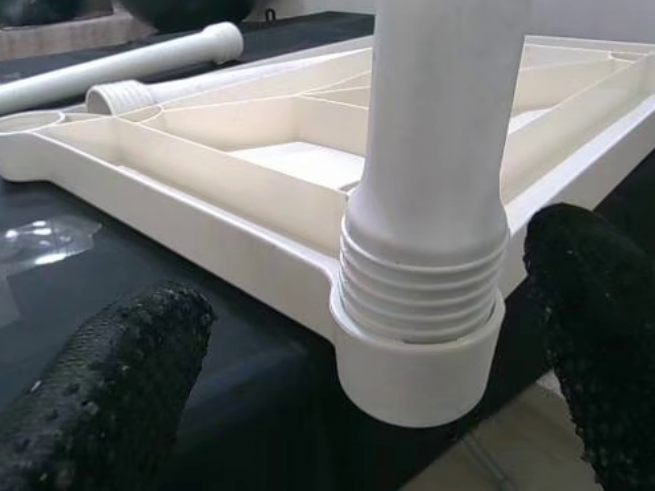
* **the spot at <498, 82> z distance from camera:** 114 millimetres
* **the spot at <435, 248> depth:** 133 millimetres
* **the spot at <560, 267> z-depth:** 83 millimetres
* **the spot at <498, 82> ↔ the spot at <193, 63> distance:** 636 millimetres
